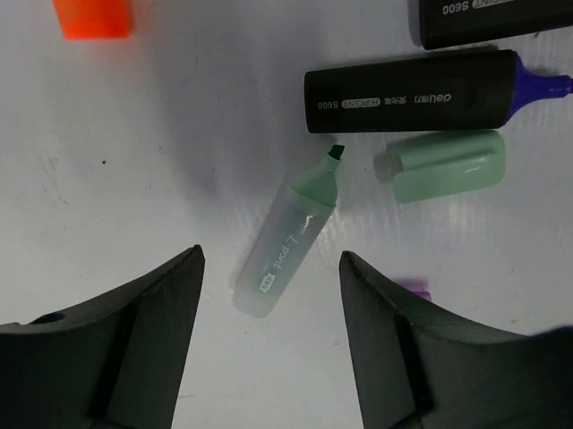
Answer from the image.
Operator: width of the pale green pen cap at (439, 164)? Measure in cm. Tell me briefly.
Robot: The real width of the pale green pen cap at (439, 164) is roughly 2.5 cm.
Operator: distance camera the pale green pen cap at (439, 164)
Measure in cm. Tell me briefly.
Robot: In camera coordinates, the pale green pen cap at (439, 164) has a depth of 13.7 cm.
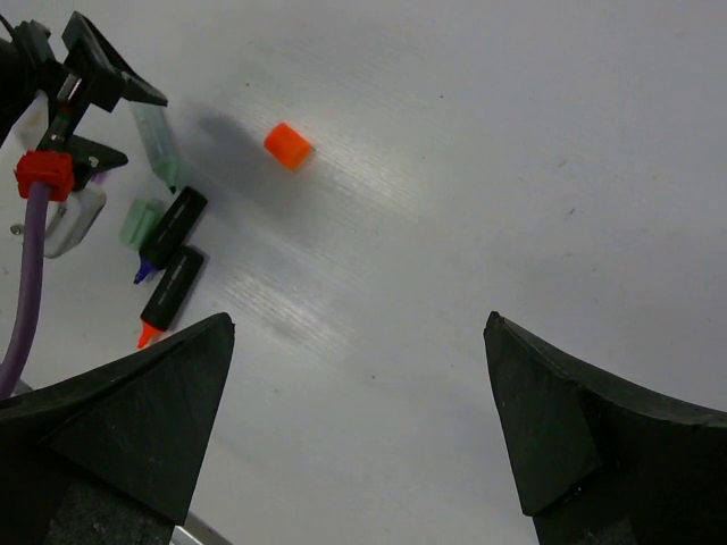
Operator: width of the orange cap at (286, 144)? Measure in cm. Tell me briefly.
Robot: The real width of the orange cap at (286, 144) is roughly 3.5 cm.
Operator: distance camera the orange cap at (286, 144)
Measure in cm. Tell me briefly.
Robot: In camera coordinates, the orange cap at (286, 144) has a depth of 35.8 cm.
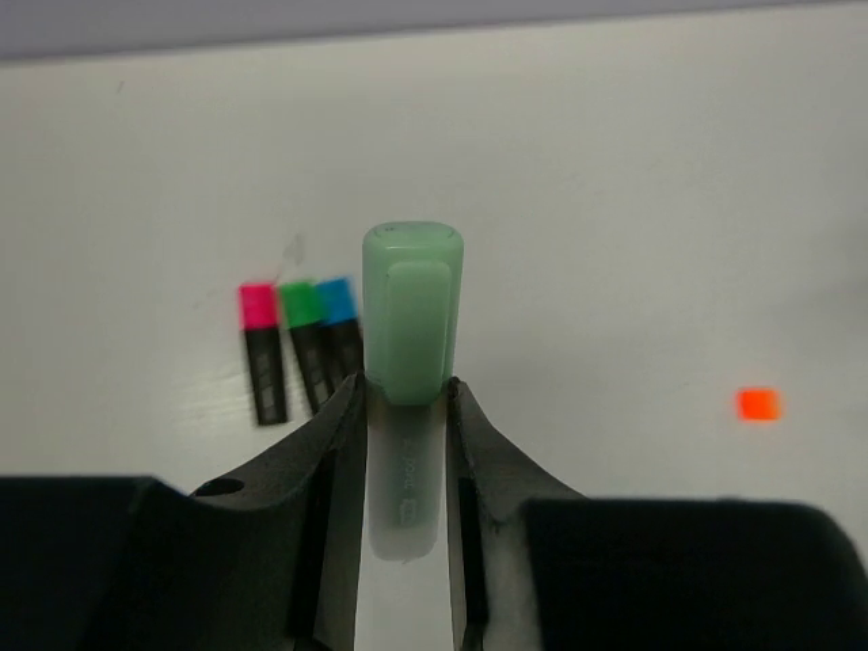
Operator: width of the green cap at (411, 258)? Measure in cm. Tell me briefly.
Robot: The real width of the green cap at (411, 258) is roughly 2.2 cm.
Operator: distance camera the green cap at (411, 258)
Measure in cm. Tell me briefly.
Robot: In camera coordinates, the green cap at (411, 258) has a depth of 11.8 cm.
